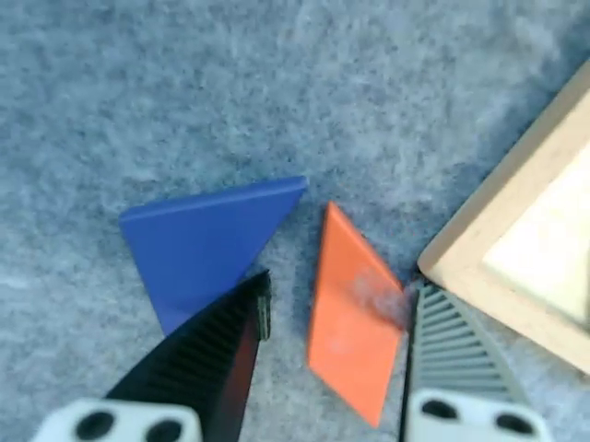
From the viewpoint of this photo, the orange parallelogram at (350, 326) is 4.6 inches away.
The estimated depth of the blue triangle at (198, 243) from the camera is 4.3 inches.
The surface at (466, 360) lies at roughly 3.4 inches from the camera.
As far as I can tell, the surface at (367, 117) is 3.9 inches from the camera.
Of the pair the surface at (501, 325) and the surface at (314, 28), the one farther out is the surface at (501, 325).
